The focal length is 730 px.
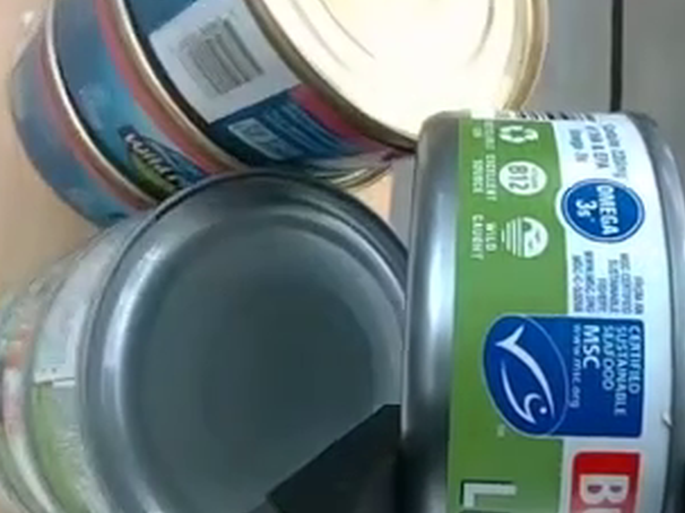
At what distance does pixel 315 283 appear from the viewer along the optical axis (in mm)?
140

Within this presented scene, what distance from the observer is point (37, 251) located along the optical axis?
21.7 cm

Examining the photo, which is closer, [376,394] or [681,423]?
[681,423]

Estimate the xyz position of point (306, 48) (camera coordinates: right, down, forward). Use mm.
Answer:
(-5, -34, 125)

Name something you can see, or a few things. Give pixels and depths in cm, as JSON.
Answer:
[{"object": "silver-lidded tin", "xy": [209, 340], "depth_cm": 13.0}, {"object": "label wall", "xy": [552, 509], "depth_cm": 8.0}, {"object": "green-labelled tin", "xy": [552, 353], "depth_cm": 7.9}, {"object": "gold lid", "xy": [367, 1], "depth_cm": 13.6}]

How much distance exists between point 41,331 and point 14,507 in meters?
0.058

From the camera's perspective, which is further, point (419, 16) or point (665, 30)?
point (665, 30)

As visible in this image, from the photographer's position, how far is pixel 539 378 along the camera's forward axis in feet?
0.258

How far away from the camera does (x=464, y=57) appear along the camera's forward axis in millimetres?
149

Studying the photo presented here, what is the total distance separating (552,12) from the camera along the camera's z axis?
7.092 feet

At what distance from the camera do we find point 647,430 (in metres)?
0.077

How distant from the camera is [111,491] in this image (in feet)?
0.401

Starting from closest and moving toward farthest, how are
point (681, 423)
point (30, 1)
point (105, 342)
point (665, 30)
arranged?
point (681, 423), point (105, 342), point (30, 1), point (665, 30)

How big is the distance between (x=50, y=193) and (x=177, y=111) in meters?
0.082

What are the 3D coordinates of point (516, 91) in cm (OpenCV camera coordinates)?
(3.8, -3.5, 15.6)

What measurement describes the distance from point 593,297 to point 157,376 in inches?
2.98

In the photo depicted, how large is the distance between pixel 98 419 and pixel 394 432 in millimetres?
54

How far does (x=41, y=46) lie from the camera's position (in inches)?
7.59
